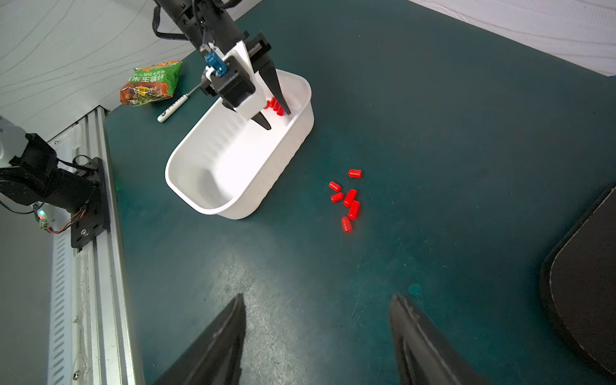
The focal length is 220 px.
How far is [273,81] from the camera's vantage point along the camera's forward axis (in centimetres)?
30.4

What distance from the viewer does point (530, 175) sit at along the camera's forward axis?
27.8 cm

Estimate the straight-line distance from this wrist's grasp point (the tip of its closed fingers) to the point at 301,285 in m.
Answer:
0.204

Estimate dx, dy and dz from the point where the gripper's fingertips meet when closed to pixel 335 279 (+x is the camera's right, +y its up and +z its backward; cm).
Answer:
(2.9, -6.0, -18.4)

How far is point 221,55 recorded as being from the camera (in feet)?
0.853

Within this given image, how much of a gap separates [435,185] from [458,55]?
26.1 cm

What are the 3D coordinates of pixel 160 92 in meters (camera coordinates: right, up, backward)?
(-0.368, 0.216, -0.522)

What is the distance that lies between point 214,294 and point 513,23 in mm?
636

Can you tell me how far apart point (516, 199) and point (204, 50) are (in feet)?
1.308

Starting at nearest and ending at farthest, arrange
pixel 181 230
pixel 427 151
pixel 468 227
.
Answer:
pixel 468 227 → pixel 427 151 → pixel 181 230

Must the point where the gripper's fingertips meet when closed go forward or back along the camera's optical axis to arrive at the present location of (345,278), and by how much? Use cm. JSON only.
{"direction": "forward", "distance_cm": 18.2}

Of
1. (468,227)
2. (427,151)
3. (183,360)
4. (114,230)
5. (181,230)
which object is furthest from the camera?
(114,230)

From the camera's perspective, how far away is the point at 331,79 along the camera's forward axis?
0.447 metres

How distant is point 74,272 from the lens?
15.19 inches

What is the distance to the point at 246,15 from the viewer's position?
0.668 m

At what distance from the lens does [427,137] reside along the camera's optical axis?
13.27 inches

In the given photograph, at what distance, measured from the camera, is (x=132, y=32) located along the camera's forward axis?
1.855ft

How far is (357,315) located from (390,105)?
31.5 cm

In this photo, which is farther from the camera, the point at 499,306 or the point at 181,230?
the point at 181,230

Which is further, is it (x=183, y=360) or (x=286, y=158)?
(x=286, y=158)

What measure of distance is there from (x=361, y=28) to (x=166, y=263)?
1.954 ft

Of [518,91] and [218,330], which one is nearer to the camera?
[218,330]

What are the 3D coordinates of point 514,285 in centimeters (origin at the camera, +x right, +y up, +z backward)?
(21.9, -9.9, -23.4)

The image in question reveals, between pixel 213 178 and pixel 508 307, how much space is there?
449 mm

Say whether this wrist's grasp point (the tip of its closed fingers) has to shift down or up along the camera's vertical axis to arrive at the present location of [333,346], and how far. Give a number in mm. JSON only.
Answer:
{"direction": "down", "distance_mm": 120}

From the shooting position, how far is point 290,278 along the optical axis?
29.3 cm

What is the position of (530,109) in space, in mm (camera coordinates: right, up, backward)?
(321, 108, -317)
